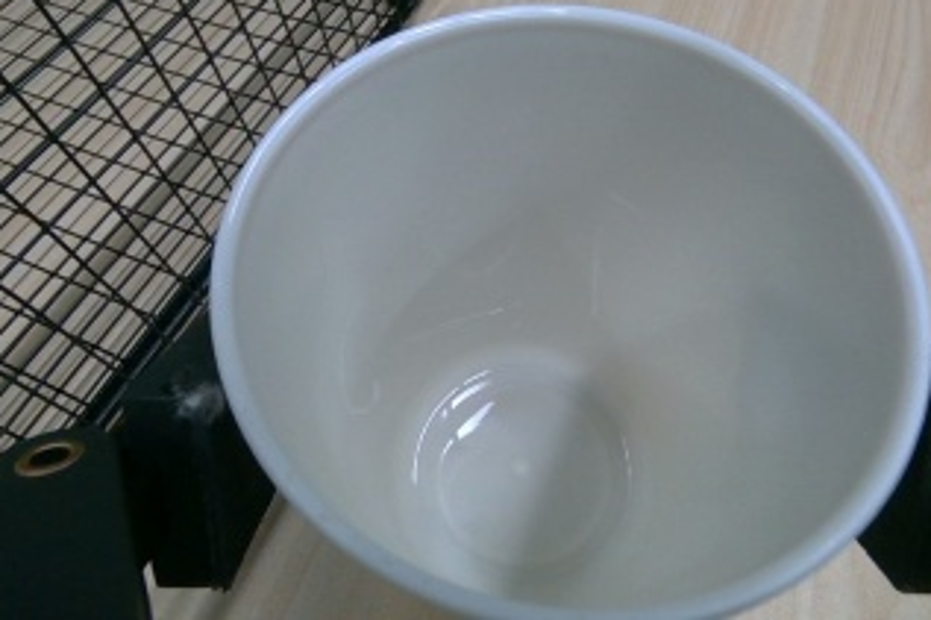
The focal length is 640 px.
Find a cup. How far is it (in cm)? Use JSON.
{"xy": [559, 312], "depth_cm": 11.5}
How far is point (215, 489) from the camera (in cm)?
6.6
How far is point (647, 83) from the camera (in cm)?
7.3
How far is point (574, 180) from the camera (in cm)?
8.9
